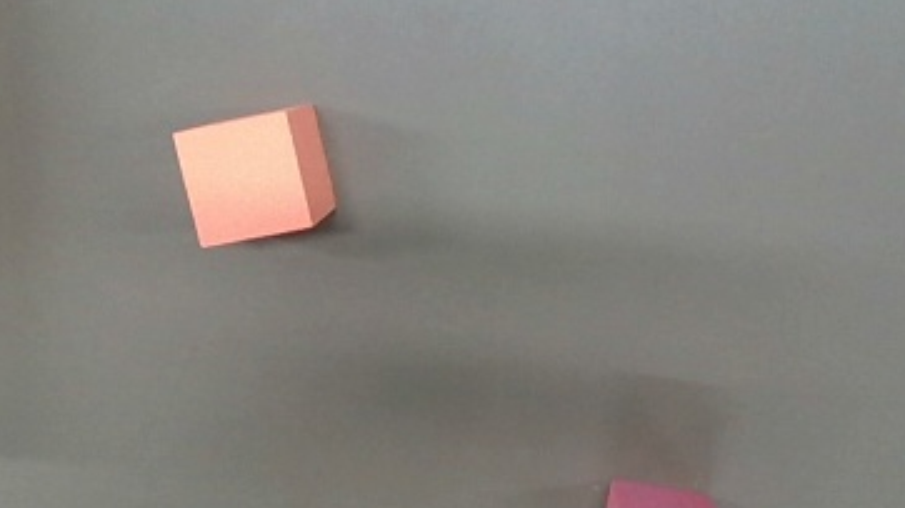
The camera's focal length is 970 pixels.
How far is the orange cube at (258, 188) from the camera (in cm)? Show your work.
Physical size ≈ 6.0 cm
Edge pixels: (244, 119), (269, 237)
Apparent size = √((269 − 244)² + (237 − 119)²) = 121 px
Distance = focal length × physical size ÷ apparent size = 970 × 6.0 ÷ 121 = 48.1 cm
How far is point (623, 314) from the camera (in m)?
0.550
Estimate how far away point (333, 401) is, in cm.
56.8
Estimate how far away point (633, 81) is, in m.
0.526
